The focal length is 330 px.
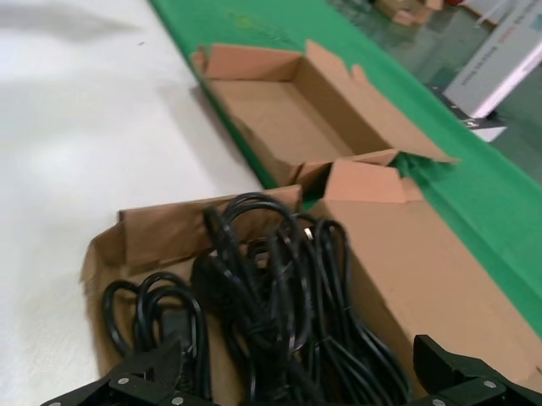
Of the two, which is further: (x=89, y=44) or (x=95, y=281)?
(x=89, y=44)

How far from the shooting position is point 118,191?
329 millimetres

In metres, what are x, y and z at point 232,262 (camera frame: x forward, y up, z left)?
(0.249, -0.043, 0.030)

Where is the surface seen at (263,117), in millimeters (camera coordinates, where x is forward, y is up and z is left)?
(484, 127, 13)

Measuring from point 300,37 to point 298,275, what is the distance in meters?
0.66

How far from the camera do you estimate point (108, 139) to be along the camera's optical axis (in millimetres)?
367

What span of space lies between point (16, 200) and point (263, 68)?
38.9cm

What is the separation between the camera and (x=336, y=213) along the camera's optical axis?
1.162 ft

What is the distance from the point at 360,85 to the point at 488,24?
677.7 cm

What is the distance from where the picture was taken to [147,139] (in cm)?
38.7

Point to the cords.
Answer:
(279,296)

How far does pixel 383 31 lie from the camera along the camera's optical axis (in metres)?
3.92

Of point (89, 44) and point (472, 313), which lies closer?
point (472, 313)

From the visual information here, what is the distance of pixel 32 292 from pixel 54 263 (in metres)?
0.03

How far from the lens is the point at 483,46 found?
2078mm

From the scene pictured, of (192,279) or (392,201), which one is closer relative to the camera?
(192,279)

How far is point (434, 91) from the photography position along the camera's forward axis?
7.607ft

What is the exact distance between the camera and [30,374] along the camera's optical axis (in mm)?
217
